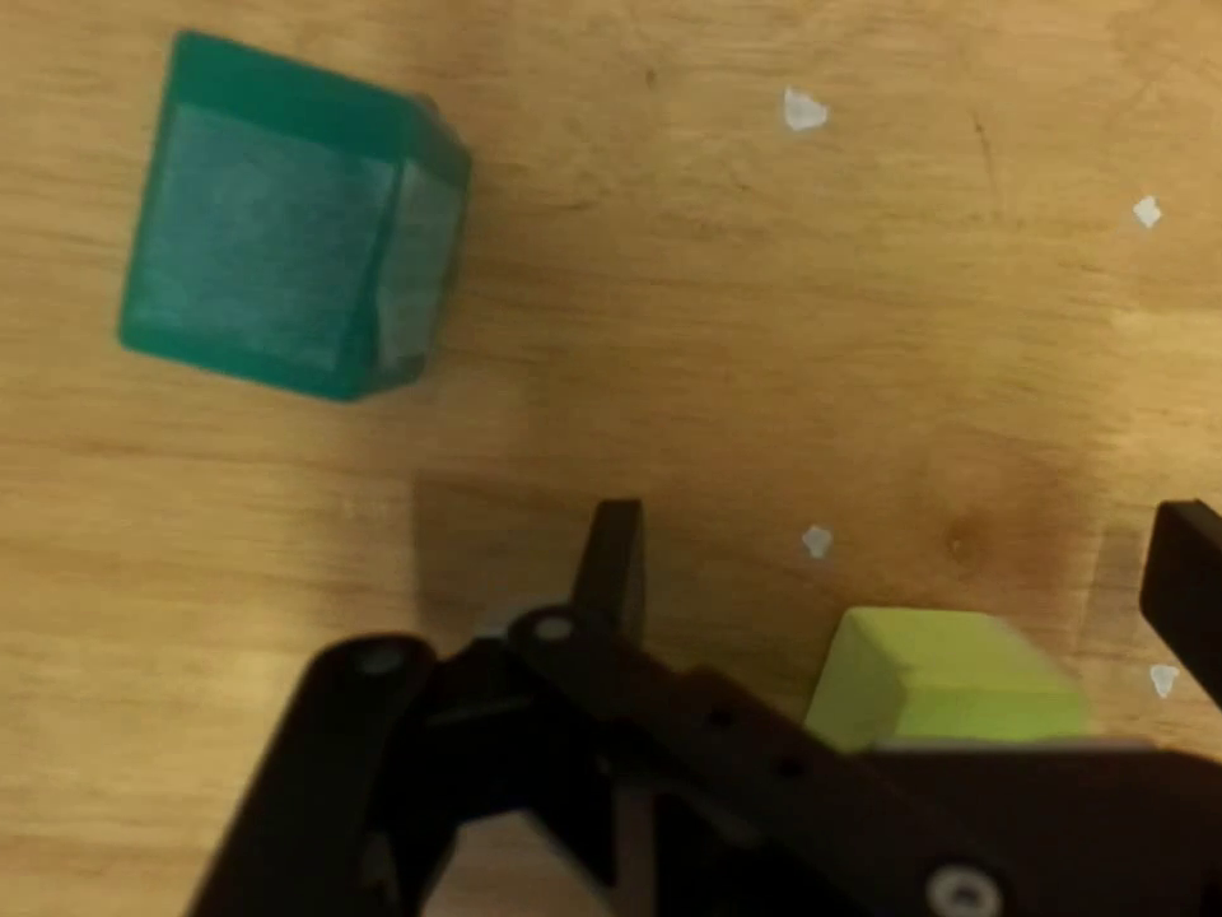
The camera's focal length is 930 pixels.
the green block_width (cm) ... 4.3
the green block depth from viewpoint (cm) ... 11.4
